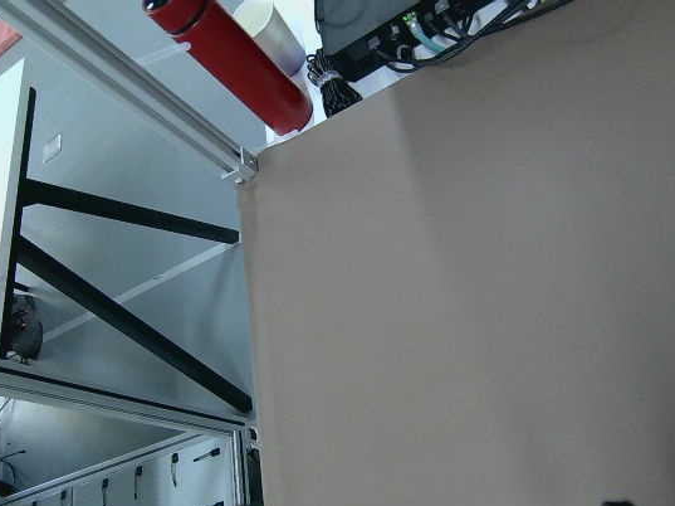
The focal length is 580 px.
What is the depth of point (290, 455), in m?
0.54
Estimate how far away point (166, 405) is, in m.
1.32
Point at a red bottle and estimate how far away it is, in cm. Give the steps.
Location: (224, 49)
Endpoints: (213, 75), (248, 36)
Apparent size = √((248 - 213)² + (75 - 36)²) = 52 px
Physical size ≈ 5.9 cm
Distance from the camera = focal length · physical size / apparent size = 580 · 5.9 / 52 = 65.8 cm
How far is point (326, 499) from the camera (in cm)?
50.5
